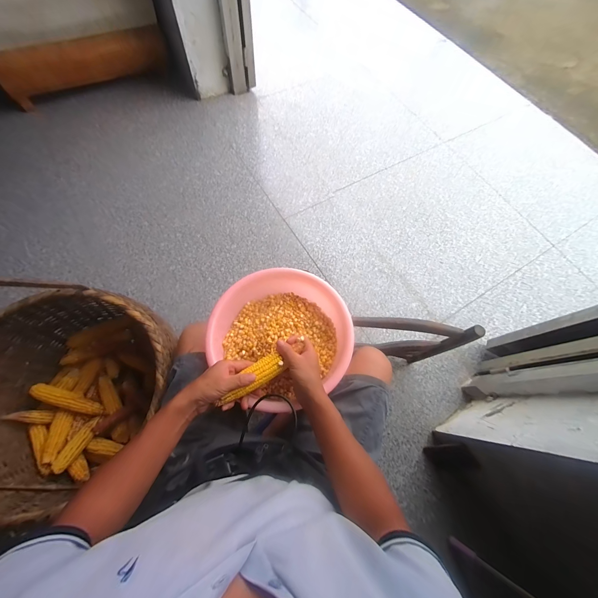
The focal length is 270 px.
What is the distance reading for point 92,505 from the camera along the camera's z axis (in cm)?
36.3

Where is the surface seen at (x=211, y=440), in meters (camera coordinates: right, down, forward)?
(-0.169, 0.271, 0.516)

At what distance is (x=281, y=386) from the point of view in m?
0.582

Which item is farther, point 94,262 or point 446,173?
point 446,173

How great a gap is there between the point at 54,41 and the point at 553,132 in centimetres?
248.5

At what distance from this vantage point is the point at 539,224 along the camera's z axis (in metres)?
1.284

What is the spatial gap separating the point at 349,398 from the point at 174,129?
1.575m

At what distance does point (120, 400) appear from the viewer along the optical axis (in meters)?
0.820

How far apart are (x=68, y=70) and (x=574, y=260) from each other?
2.524m

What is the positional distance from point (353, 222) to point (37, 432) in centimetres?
133.5

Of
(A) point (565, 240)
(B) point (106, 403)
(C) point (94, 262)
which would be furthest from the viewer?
(A) point (565, 240)

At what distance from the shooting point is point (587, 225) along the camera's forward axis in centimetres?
127.3

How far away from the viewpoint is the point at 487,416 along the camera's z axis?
0.795 metres

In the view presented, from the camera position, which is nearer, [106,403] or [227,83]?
[106,403]

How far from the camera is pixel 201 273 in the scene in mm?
1116

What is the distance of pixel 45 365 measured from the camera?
0.817 metres

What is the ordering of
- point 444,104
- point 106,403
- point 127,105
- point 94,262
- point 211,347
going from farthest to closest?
point 444,104
point 127,105
point 94,262
point 106,403
point 211,347

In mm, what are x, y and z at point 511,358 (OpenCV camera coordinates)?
(706, 198, 891)

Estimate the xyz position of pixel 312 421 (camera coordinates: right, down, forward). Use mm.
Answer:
(25, 221, 485)

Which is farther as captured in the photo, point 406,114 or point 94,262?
point 406,114

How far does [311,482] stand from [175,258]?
99.2 cm

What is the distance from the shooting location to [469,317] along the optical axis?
1105 mm

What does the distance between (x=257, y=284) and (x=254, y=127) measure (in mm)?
1191
